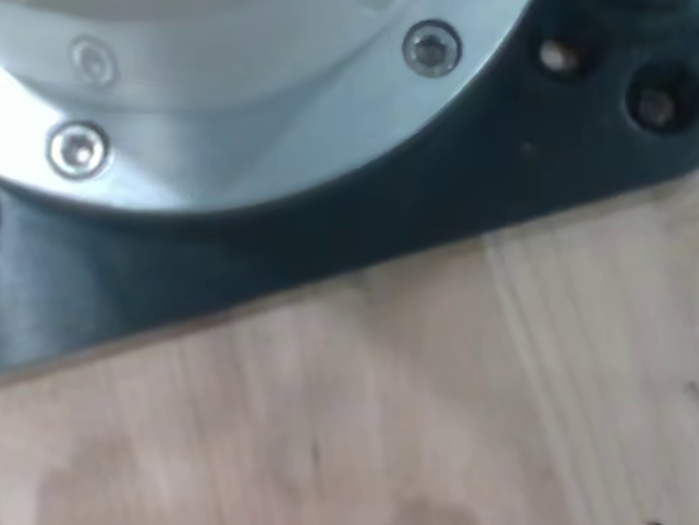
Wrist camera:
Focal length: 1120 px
Relative to the camera, the point at (280, 187) sits at a depth of 16 cm.
Looking through the camera, the black mounting plate at (296, 222) is about 17 cm away.
Measured from the camera, the point at (119, 195) is 16 cm away.
The scene depth at the point at (553, 361) is 18 cm.
The estimated depth of the point at (161, 198) from the camera is 16 cm.
From the viewpoint of this photo, the point at (607, 300) is 18 cm away.
The z-distance from the camera to the point at (302, 285) is 17 cm.
